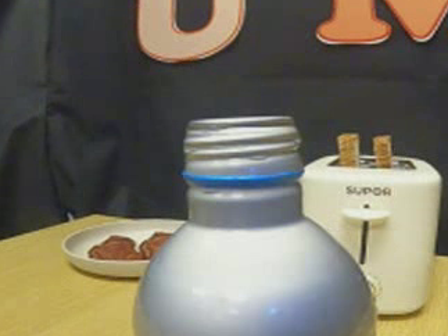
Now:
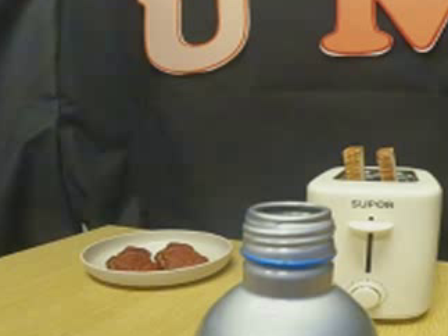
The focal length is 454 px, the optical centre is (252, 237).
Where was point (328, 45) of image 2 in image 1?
[324, 33]
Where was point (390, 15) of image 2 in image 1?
[389, 4]
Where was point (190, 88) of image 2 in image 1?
[182, 76]
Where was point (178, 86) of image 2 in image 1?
[169, 74]
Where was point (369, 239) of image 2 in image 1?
[364, 228]
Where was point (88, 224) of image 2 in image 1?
[74, 213]
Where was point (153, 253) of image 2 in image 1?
[137, 242]
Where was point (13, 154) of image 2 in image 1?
[0, 142]
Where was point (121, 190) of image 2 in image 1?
[110, 180]
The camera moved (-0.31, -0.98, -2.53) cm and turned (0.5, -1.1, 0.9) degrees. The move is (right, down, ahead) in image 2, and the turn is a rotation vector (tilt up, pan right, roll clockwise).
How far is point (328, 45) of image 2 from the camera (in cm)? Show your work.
Same point in image 1: (324, 33)
Lens distortion: too large to triangulate
Estimated depth ~ 79.5 cm
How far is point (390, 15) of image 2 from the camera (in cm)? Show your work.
Same point in image 1: (389, 4)
Lens distortion: too large to triangulate
Estimated depth ~ 71.8 cm
